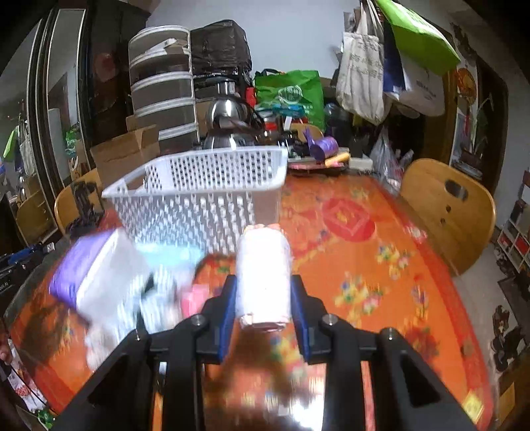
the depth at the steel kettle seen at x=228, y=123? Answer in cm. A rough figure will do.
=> 44 centimeters
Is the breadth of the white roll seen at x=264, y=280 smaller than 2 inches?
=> yes
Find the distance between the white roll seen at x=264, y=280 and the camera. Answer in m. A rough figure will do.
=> 0.11 meters
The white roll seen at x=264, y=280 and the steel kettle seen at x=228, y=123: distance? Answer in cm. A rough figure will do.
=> 44 centimeters
